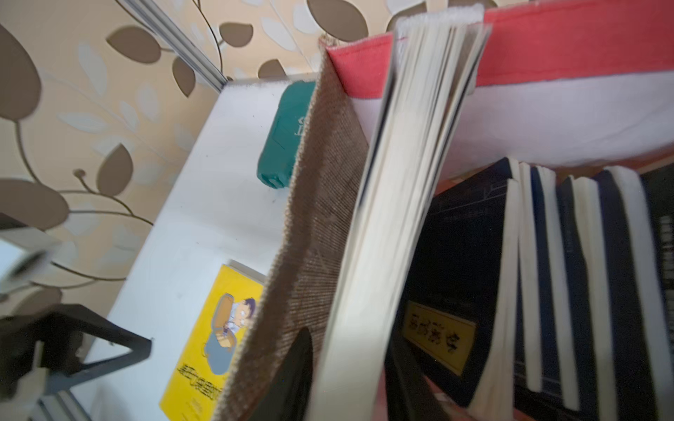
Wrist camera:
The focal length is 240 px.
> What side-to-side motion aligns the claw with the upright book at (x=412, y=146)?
Probably 0.9in right.
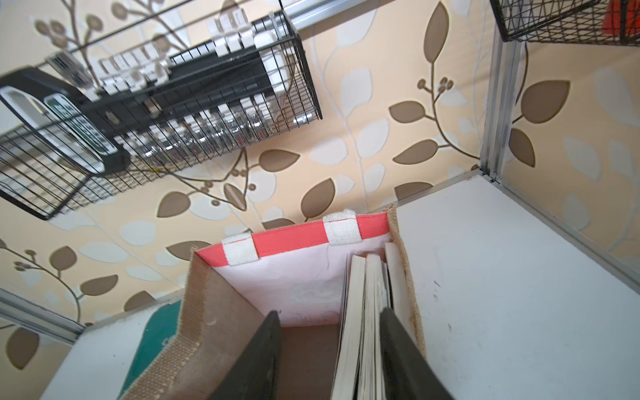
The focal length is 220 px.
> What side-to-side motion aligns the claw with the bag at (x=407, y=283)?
Probably 2.7in right.
